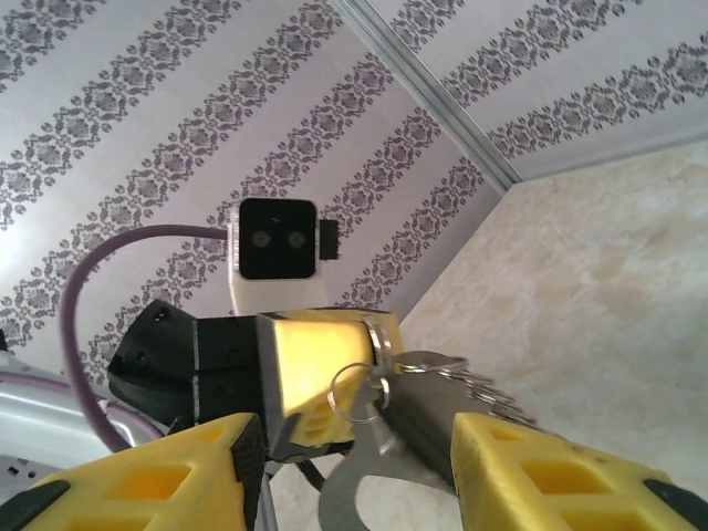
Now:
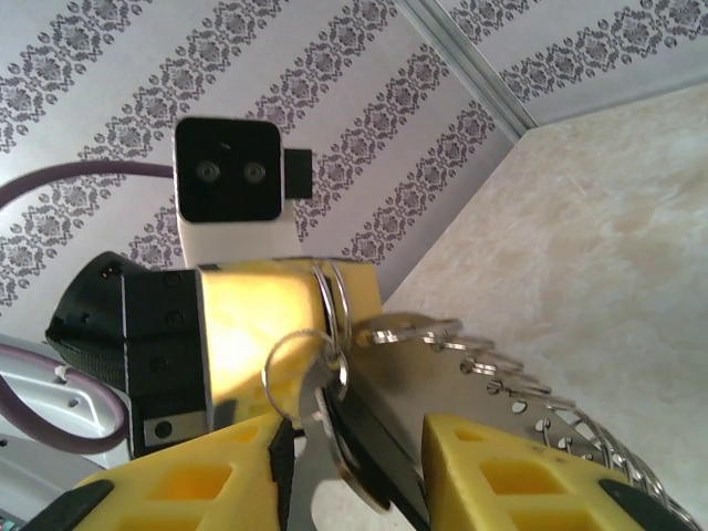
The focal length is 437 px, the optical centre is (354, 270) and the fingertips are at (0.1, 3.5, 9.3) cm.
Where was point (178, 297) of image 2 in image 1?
[238, 338]
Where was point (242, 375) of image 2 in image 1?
[309, 395]
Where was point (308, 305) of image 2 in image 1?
[359, 345]
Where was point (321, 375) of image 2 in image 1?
[369, 393]
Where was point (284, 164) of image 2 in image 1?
[320, 233]
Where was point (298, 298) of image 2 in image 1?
[351, 339]
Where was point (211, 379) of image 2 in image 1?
[284, 399]
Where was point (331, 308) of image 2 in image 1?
[378, 346]
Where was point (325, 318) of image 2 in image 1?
[373, 354]
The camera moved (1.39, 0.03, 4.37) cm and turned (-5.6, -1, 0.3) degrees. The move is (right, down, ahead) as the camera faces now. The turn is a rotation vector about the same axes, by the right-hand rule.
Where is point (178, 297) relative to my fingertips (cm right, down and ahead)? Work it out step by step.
Same point in image 1: (238, 338)
Lens distortion: small
Corrected for the turn = (238, 338) rotated by (5.6, 1, -0.3) degrees = (248, 295)
Disparity in x = 248 - 178 = 70 px
Pixels from centre = 248 - 354 = -106 px
Depth = (focal length * move right - pixels from centre * move ahead) / disparity = (437 * 1.39 - (-106) * 4.37) / 70 = (607.43 - (-463.22)) / 70 = 1070.65 / 70 = 15.3 cm
Right of the camera = (x - centre x) * depth / focal length = (178 - 354) * 15.3 / 437 = -6.2 cm
Down from the camera = (y - centre y) * depth / focal length = (297 - 270) * 15.3 / 437 = 0.9 cm
Offset = (right, down, depth) - fingertips = (-6.2, 0.9, 15.3) - (0.1, 3.5, 9.3) = (-6.3, -2.6, 6.0) cm
If I closed now, would that point be between the fingertips? no
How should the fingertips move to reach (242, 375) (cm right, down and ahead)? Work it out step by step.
Same point in image 1: (309, 395)
Lens distortion: small
Corrected for the turn = (309, 395) rotated by (5.6, 1, -0.3) degrees = (318, 350)
Disparity in x = 318 - 242 = 76 px
Pixels from centre = 318 - 354 = -36 px
Depth = (focal length * move right - pixels from centre * move ahead) / disparity = (437 * 1.39 - (-36) * 4.37) / 76 = (607.43 - (-157.32)) / 76 = 764.75 / 76 = 10.1 cm
Right of the camera = (x - centre x) * depth / focal length = (242 - 354) * 10.1 / 437 = -2.6 cm
Down from the camera = (y - centre y) * depth / focal length = (375 - 270) * 10.1 / 437 = 2.4 cm
Offset = (right, down, depth) - fingertips = (-2.6, 2.4, 10.1) - (0.1, 3.5, 9.3) = (-2.7, -1.1, 0.8) cm
If I closed now, would that point be between the fingertips? maybe
